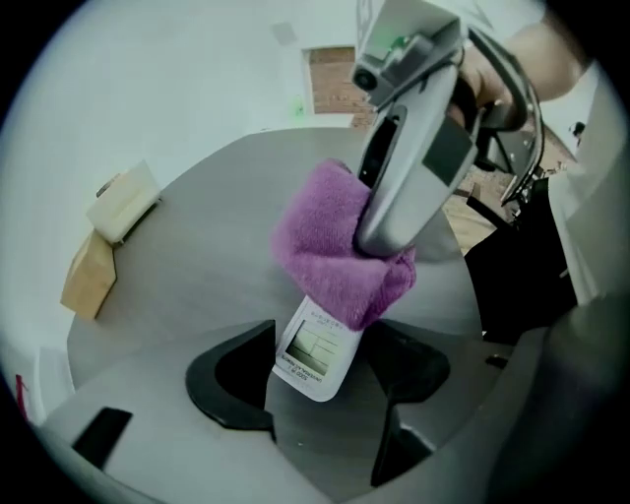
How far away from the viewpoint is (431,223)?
17.1 cm

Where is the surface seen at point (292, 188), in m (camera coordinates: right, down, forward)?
(-0.044, -0.104, 0.240)

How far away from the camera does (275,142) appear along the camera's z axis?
0.48 m

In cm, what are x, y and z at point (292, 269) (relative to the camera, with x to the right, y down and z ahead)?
(-1.7, 1.3, 9.6)

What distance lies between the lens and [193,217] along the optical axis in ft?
0.73

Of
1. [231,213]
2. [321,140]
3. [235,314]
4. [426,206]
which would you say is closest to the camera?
[426,206]

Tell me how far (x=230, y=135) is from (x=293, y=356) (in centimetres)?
95.2

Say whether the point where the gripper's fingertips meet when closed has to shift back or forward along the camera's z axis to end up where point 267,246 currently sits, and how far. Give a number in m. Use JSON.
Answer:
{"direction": "forward", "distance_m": 0.055}

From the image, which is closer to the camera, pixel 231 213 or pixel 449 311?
pixel 449 311

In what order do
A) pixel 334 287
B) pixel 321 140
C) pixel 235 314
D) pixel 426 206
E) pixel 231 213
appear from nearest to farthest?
pixel 426 206
pixel 334 287
pixel 235 314
pixel 231 213
pixel 321 140

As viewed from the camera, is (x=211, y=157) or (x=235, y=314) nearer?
(x=235, y=314)

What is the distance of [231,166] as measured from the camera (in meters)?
0.36

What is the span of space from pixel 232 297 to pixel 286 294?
55 mm

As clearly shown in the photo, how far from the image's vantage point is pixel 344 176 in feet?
0.28

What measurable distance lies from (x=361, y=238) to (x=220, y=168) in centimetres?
47.9

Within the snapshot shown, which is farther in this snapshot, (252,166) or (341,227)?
(252,166)

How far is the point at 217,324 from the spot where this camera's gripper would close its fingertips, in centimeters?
10.3

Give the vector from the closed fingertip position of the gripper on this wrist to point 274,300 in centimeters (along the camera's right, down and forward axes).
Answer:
(-4.8, -0.7, 1.7)

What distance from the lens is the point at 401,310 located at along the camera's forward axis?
11.2 centimetres

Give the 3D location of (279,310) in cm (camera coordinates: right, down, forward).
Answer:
(-3.4, 5.3, 12.1)

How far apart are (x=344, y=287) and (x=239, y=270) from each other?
0.12 metres

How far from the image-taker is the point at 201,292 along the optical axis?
0.13 meters

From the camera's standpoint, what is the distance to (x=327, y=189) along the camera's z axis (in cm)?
8.7

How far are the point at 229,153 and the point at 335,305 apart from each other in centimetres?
66.7

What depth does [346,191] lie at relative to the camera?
0.282ft

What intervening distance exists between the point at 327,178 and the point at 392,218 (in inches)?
1.78

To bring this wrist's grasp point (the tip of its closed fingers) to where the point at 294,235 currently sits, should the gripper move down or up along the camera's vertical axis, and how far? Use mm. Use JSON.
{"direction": "up", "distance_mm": 62}
